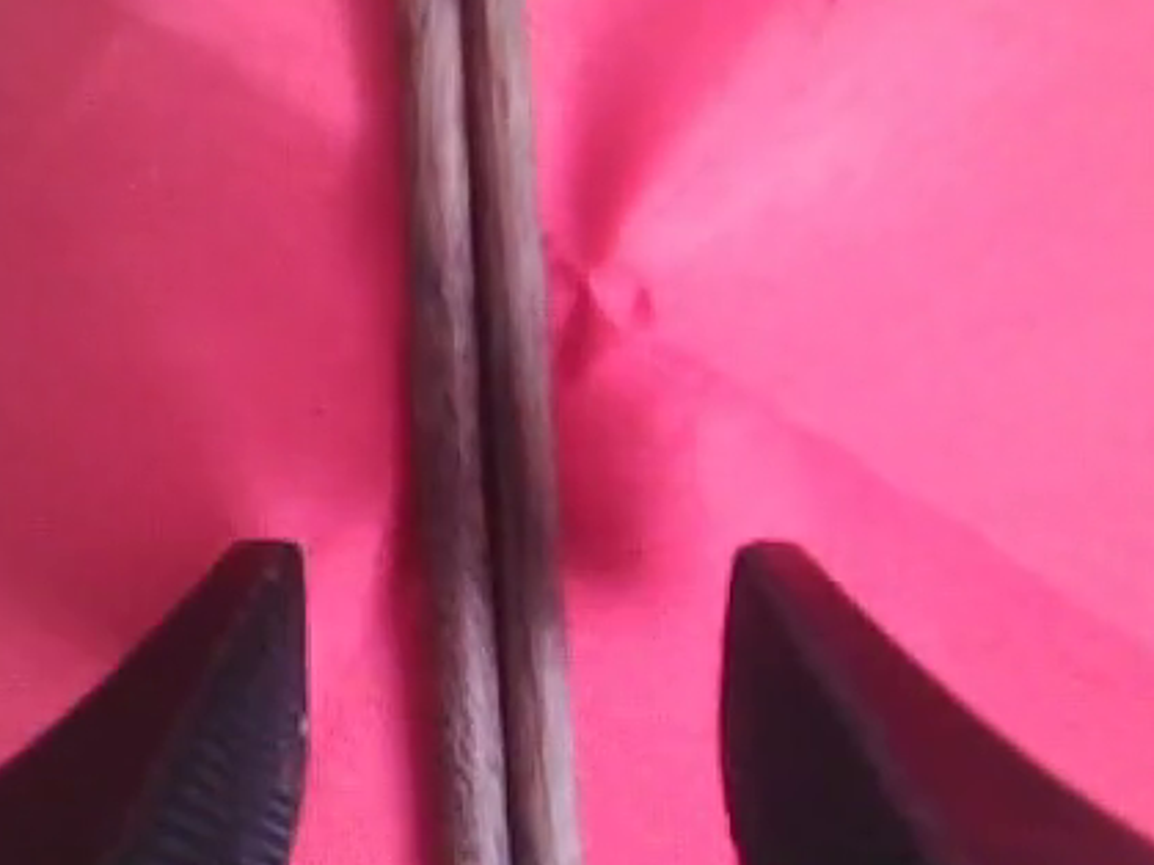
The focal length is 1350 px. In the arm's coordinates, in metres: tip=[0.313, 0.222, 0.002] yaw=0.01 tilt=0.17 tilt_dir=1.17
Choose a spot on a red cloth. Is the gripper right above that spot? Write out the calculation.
Red cloth: at (965, 34)
Spot straight below the gripper: (516, 599)
Error right in the picture ≈ 0.042 m
Error up in the picture ≈ 0.054 m
Picture right, in the arm's axes = (cos(yaw), sin(yaw)) = (cos(0.01), sin(0.01)) = (1.000, 0.010)
Picture up, in the arm's axes = (-sin(yaw), cos(yaw)) = (-0.010, 1.000)
Move = error right × picture right + error up × picture up = 0.042 × (1.000, 0.010) + 0.054 × (-0.010, 1.000) = (0.041, 0.054) m
New position = tip + move = (0.313, 0.222) + (0.041, 0.054) = (0.354, 0.276) m
Distance to move = √(0.041² + 0.054²) = 0.068 m
Lined up (within 0.02 m)? 0.068 ≥ 0.02, so no
